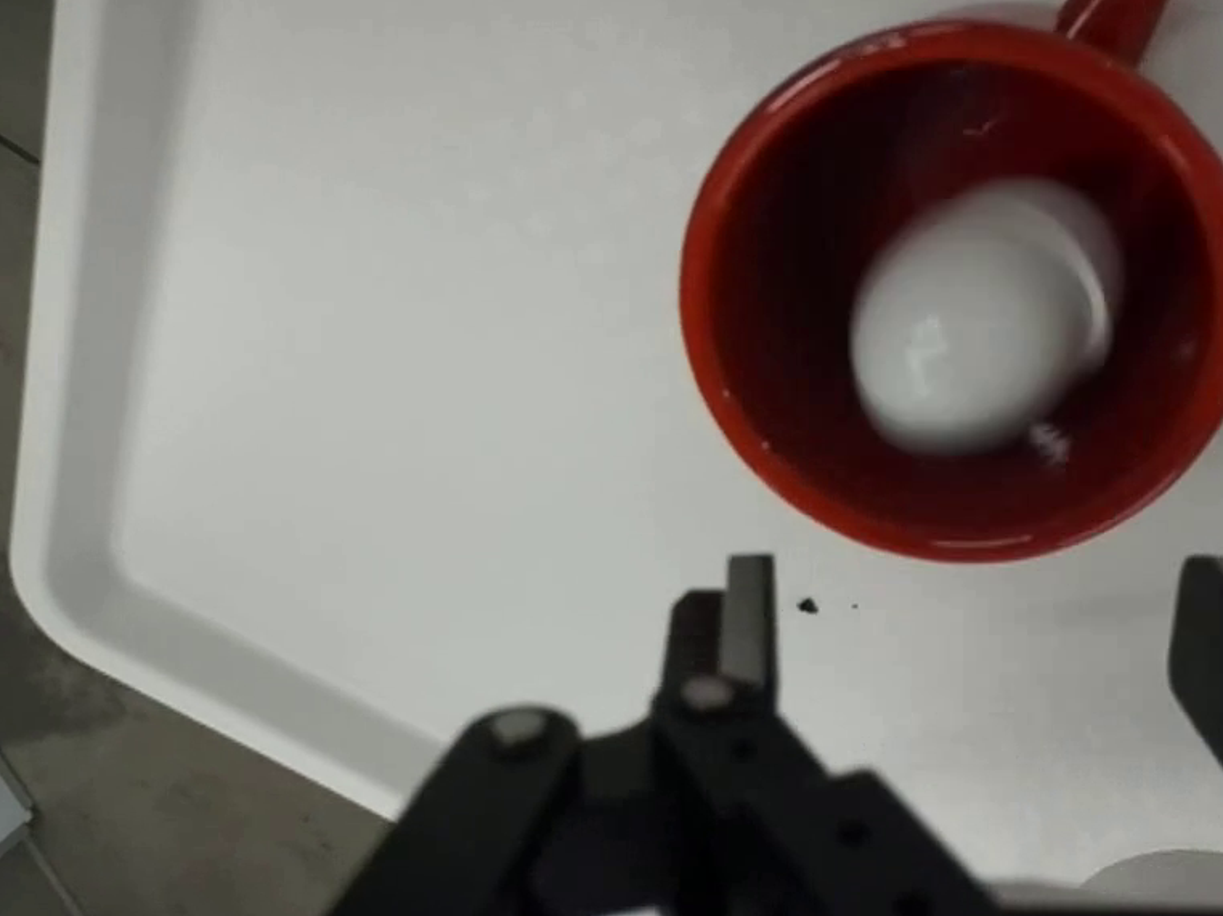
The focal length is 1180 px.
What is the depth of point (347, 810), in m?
1.67
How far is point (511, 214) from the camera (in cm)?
29.6
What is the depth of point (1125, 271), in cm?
22.3
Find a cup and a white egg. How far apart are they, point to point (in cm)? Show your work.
Cup: at (939, 106), depth ≈ 24.4 cm
White egg: at (983, 323), depth ≈ 20.3 cm
Offset in the image plane ≈ 5.1 cm
Depth offset = 24.4 − 20.3 = 4.1 cm
Straight-line distance = √(offset in the image plane² + depth offset²) = √(5.1² + 4.1²) = 6.5 cm
